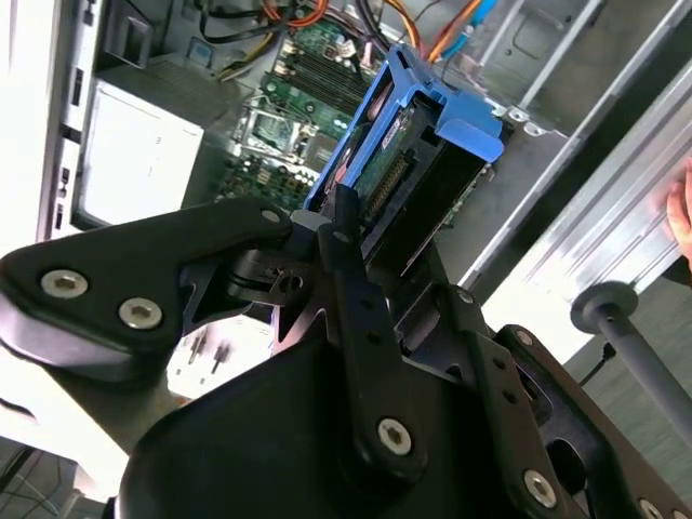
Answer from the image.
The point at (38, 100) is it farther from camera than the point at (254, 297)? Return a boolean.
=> True
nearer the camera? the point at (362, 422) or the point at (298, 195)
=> point at (362, 422)
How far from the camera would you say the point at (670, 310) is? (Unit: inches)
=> 61.0
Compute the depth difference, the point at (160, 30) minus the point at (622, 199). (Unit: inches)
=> -2.9
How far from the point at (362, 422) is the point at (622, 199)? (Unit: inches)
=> 20.7
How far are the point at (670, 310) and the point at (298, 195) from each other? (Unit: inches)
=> 65.4
